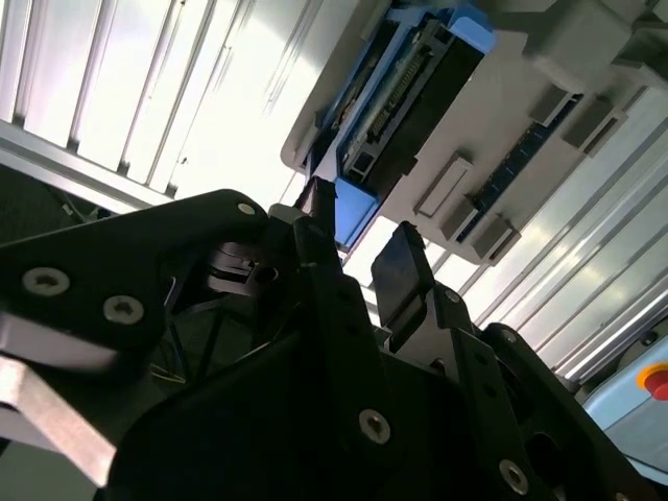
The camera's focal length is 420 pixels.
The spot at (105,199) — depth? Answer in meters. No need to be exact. ~0.34 metres
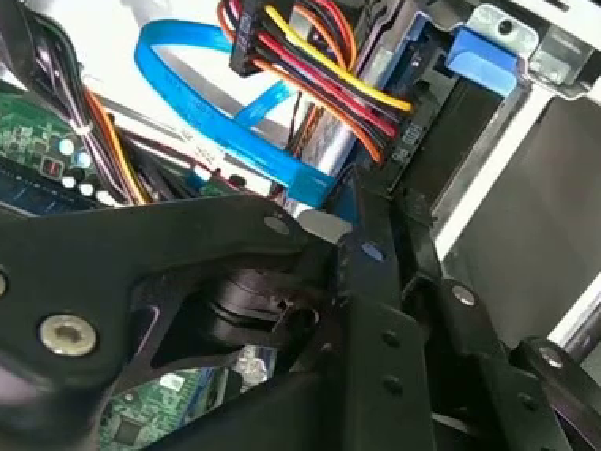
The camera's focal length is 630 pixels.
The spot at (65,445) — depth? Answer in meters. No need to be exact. ~0.07 metres
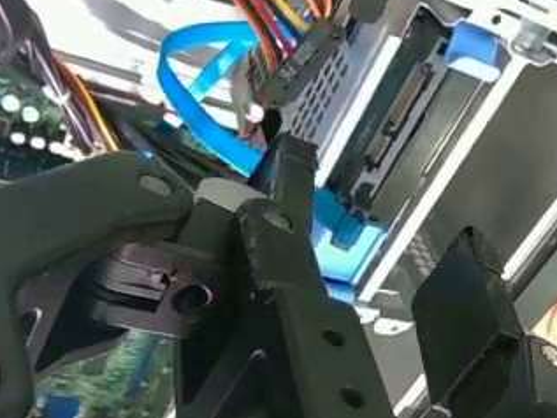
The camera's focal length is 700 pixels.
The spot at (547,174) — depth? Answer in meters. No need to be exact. ~0.28 metres
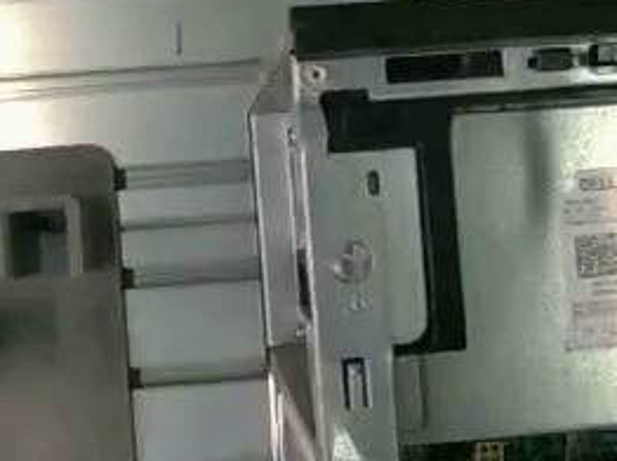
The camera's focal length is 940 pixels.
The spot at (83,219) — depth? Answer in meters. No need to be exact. ~0.34 metres
